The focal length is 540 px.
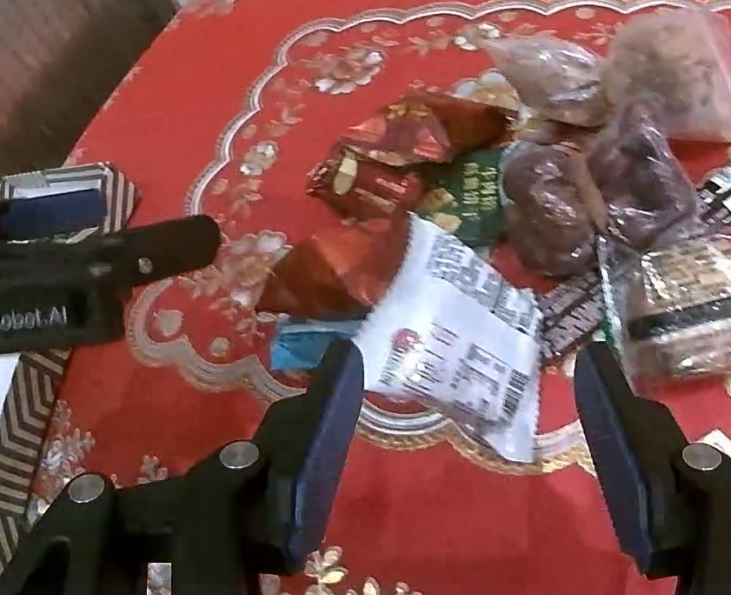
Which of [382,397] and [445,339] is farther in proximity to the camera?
[382,397]

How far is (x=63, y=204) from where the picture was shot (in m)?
0.223

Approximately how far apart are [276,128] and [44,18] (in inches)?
20.25

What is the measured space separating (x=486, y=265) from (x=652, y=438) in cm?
10.5

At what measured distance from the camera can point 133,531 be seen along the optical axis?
2.96 inches

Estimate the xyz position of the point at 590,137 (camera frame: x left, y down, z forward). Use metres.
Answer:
(-0.105, -0.075, 0.228)

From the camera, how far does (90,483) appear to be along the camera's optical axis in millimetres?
78

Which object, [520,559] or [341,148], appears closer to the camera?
[520,559]

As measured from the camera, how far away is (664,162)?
0.163 metres

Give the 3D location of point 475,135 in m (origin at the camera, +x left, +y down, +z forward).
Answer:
(-0.049, -0.074, 0.234)

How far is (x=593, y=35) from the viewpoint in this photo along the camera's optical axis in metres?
0.257

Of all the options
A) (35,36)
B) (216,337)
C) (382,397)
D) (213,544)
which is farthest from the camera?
(35,36)

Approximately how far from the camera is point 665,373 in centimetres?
15.5

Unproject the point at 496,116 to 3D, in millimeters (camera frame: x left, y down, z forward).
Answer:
(-62, -87, 242)

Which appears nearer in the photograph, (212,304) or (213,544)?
(213,544)

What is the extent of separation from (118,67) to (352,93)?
558mm

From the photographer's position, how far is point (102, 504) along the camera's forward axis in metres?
0.074

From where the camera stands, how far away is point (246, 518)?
3.00 inches

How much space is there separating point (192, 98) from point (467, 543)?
0.377 m

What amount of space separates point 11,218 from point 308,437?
0.191m

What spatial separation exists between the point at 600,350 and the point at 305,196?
21.0cm

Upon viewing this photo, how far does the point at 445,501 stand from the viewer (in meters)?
0.188

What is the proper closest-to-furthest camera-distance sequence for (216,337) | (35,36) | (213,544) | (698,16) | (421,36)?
(213,544) → (698,16) → (216,337) → (421,36) → (35,36)
